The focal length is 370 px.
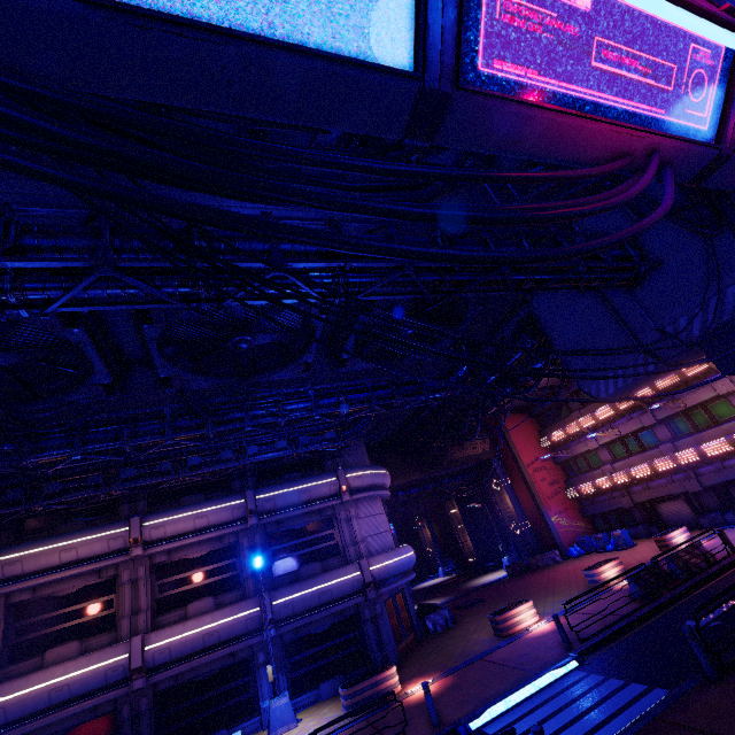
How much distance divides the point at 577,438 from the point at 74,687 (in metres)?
34.6

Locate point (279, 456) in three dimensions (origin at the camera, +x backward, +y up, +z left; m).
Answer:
(-17.41, -4.22, 4.16)

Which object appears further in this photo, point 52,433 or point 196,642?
point 196,642

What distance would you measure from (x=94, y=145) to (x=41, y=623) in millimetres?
20970

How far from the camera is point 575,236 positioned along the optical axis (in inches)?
392

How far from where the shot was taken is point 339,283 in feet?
23.4

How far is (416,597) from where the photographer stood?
3525 cm

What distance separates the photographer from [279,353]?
13000mm

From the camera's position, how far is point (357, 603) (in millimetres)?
18094

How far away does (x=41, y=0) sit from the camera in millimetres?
2264

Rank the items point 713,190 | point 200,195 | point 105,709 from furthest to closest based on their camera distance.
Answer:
1. point 105,709
2. point 713,190
3. point 200,195

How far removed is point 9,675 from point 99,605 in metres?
3.08

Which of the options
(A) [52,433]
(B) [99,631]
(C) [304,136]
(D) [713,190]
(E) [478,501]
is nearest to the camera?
(C) [304,136]

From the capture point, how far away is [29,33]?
236 cm

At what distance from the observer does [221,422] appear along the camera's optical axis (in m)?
13.0

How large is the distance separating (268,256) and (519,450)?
32253 millimetres

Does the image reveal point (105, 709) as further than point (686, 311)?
Yes

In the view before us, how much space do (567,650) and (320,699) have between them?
417 inches

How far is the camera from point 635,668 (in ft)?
34.9

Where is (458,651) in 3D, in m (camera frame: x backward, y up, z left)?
(-16.39, -12.68, -4.07)

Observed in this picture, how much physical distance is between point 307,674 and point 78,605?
10205 mm

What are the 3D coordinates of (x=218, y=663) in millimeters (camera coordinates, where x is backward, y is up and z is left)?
(-15719, -12649, 6361)

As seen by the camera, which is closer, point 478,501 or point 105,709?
point 105,709
